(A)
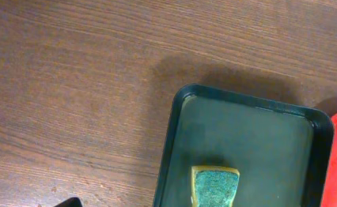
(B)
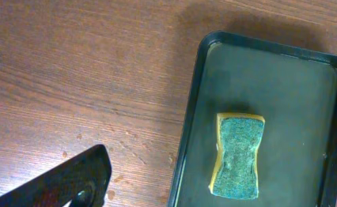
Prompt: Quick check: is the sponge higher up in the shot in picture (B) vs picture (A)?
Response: yes

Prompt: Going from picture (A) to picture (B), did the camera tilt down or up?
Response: down

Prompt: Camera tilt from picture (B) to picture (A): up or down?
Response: up

